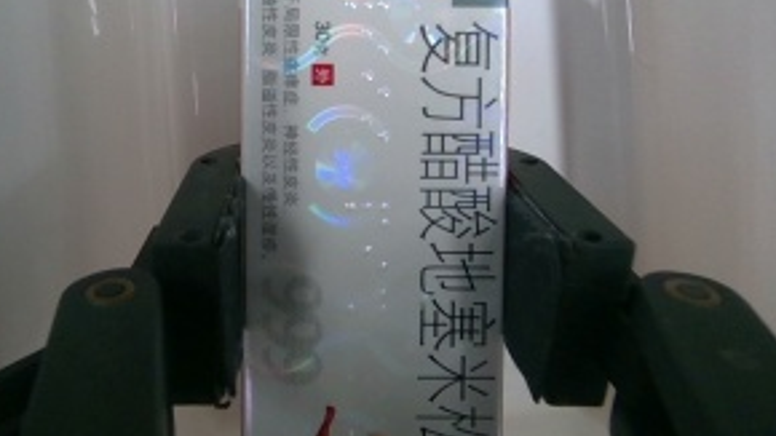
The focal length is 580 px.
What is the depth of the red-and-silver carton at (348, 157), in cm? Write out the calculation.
Physical size ≈ 4.0 cm
Edge pixels: (242, 157), (504, 157)
Size in pixels = 504 − 242 = 262 px
Distance from the camera = focal length × physical size ÷ size in pixels = 580 × 4.0 ÷ 262 = 8.9 cm
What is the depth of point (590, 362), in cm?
7.5
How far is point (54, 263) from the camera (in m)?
0.19
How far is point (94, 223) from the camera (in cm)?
18.7
